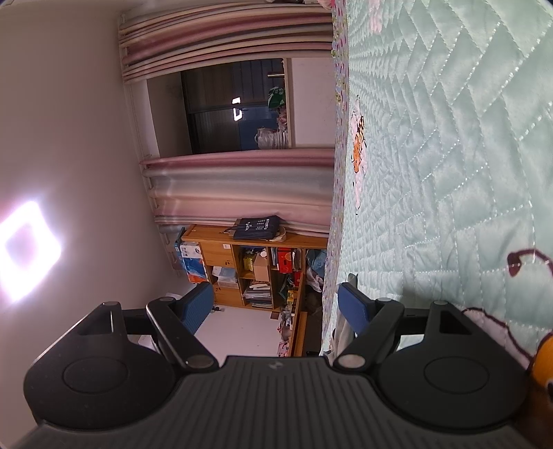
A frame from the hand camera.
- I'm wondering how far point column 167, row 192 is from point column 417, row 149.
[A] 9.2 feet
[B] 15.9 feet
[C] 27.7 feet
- A
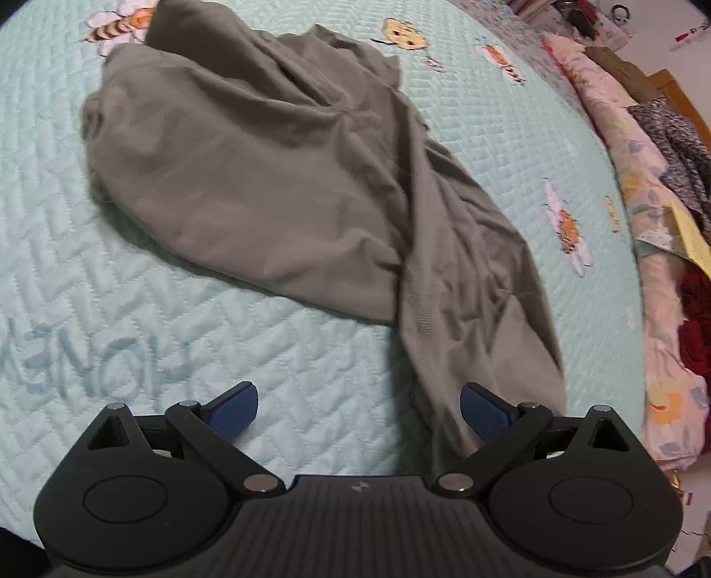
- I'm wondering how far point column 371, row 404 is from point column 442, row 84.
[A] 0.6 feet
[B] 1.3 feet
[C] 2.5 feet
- B
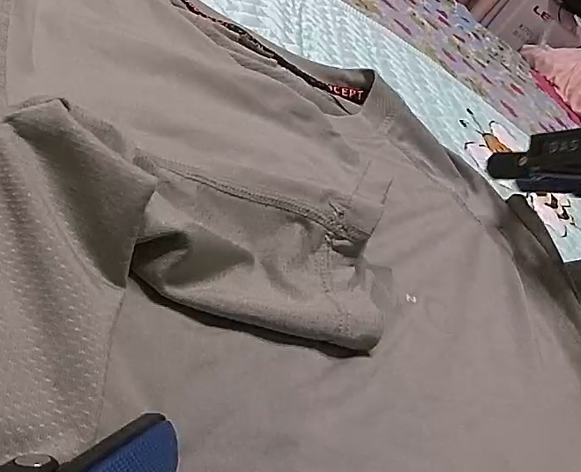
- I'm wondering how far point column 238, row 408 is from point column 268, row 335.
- 0.1 feet
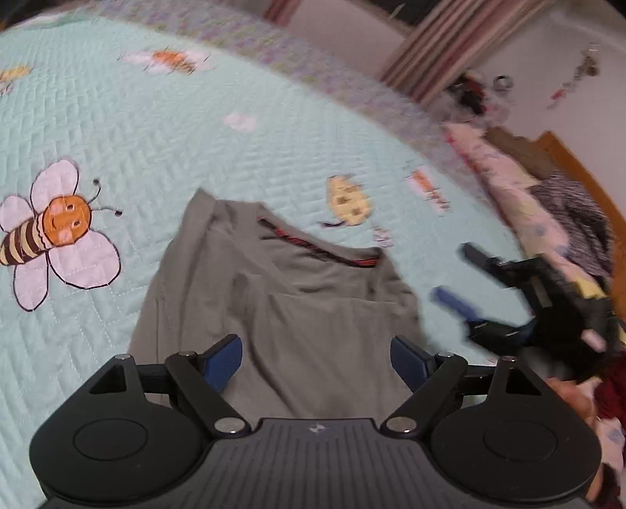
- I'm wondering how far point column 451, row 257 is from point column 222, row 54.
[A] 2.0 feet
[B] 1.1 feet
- A
